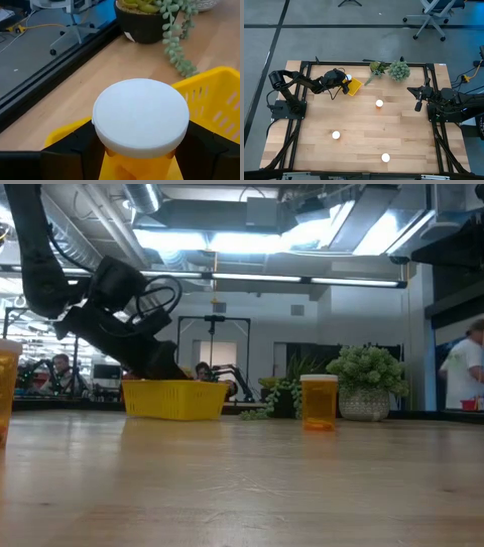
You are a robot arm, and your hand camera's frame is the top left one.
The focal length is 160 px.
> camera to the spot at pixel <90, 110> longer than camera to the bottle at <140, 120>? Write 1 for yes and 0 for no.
1
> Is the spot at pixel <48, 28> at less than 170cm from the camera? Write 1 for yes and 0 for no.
0
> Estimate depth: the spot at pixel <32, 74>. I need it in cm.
I'd estimate 162.2cm.
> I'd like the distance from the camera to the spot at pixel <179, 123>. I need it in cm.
It's roughly 6.5cm from the lens.
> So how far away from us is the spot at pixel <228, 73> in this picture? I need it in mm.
The spot at pixel <228, 73> sits about 128mm away.
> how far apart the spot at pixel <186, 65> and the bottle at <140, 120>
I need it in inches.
Somewhere around 6.7in.
